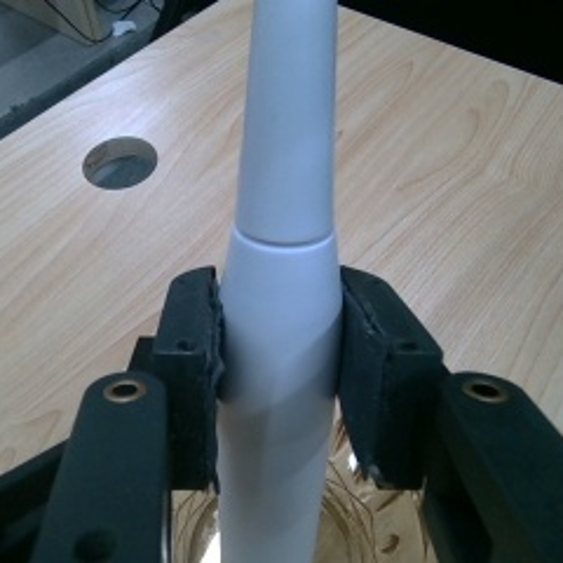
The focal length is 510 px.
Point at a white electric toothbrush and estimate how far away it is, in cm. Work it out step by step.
Location: (280, 287)
Edges: (224, 280), (338, 282)
Size in the image = sqrt((338 - 224)^2 + (282 - 280)^2) = 114 px
Actual size: about 2.1 cm
Depth = focal length * actual size / size in the image = 510 * 2.1 / 114 = 9.4 cm
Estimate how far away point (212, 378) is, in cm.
8.1
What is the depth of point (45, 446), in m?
0.232
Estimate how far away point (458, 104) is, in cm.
35.2
